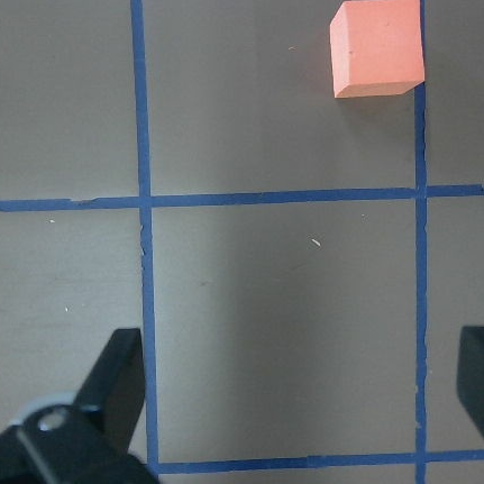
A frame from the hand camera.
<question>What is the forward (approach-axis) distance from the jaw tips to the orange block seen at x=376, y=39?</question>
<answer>27 centimeters</answer>
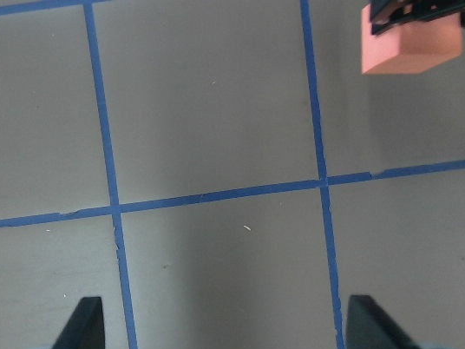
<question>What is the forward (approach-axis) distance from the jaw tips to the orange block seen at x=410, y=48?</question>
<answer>19 centimeters</answer>
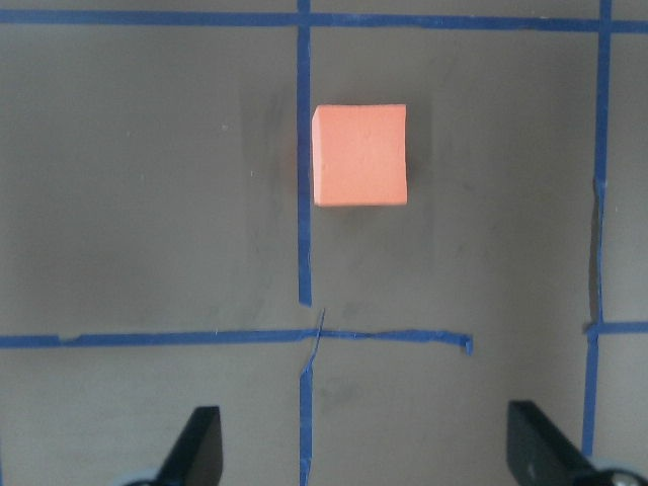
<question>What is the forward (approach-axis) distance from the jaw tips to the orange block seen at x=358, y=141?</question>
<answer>15 centimeters</answer>
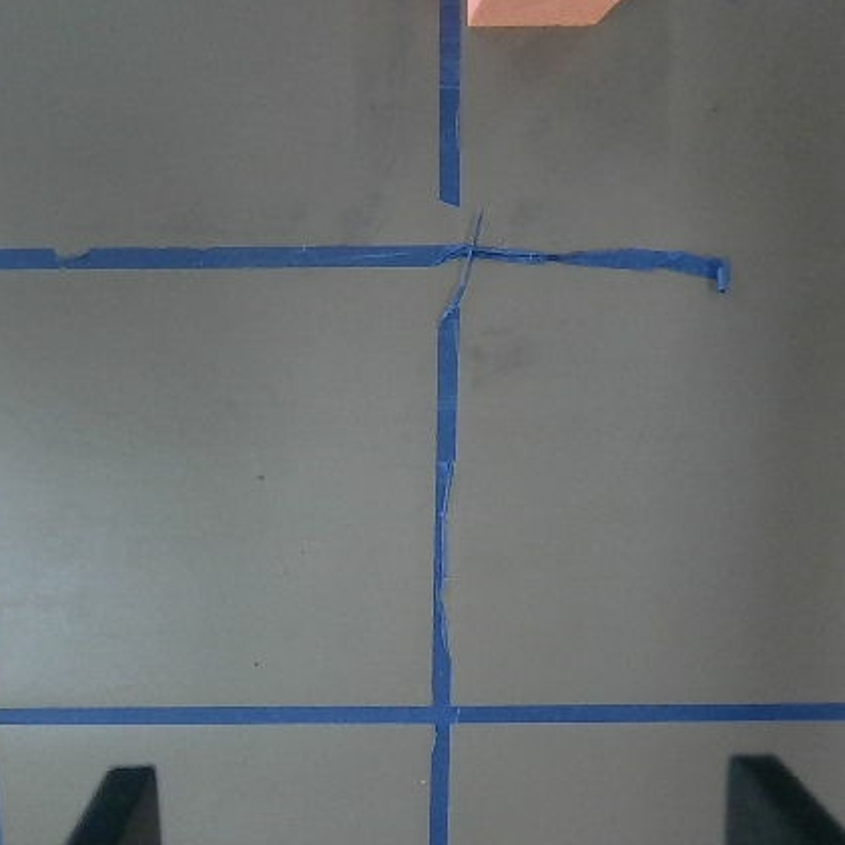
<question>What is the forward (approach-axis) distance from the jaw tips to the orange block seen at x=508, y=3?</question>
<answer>25 centimeters</answer>
